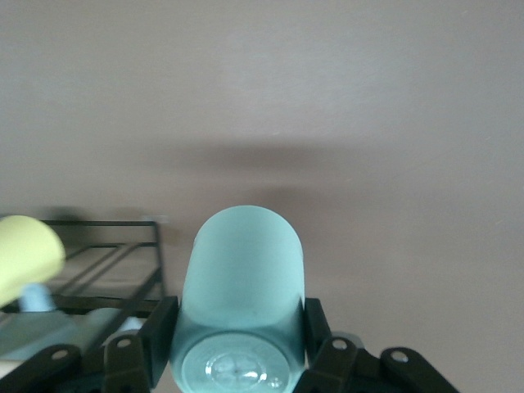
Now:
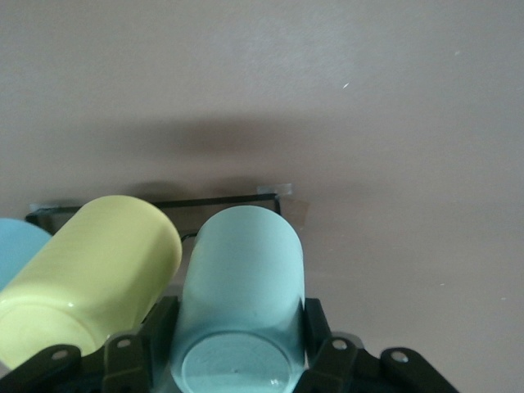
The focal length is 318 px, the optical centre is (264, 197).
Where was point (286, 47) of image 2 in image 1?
[157, 124]
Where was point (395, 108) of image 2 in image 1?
[235, 169]
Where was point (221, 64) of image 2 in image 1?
[114, 132]
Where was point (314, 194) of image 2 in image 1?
[181, 226]
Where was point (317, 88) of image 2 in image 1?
[179, 152]
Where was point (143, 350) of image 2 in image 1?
on the gripper
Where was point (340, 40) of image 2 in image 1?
[193, 122]
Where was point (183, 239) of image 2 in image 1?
[88, 250]
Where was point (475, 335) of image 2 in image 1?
hidden
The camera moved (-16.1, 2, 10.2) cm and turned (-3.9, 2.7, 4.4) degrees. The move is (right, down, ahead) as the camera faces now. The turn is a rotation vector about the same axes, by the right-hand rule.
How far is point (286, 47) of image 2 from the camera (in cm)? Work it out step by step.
Match in image 1: (157, 124)
Lens distortion: small
Without the rotation = (157, 124) rotated by (3.9, -2.7, -4.4) degrees = (132, 109)
Shift in x = 132 - 286 = -154 px
Pixels from centre = 132 - 264 = -132 px
Depth = (focal length * move right - pixels from centre * move ahead) / shift = (318 * (-16.1) - (-132) * 10.2) / (-154) = (-5119.8 - (-1346.4)) / (-154) = -3773.4 / (-154) = 24.5 cm
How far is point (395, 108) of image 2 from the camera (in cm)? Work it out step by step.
Match in image 1: (235, 169)
Lens distortion: small
Without the rotation = (235, 169) rotated by (3.9, -2.7, -4.4) degrees = (217, 150)
Shift in x = 217 - 395 = -178 px
Pixels from centre = 217 - 264 = -47 px
Depth = (focal length * move right - pixels from centre * move ahead) / shift = (318 * (-16.1) - (-47) * 10.2) / (-178) = (-5119.8 - (-479.4)) / (-178) = -4640.4 / (-178) = 26.1 cm
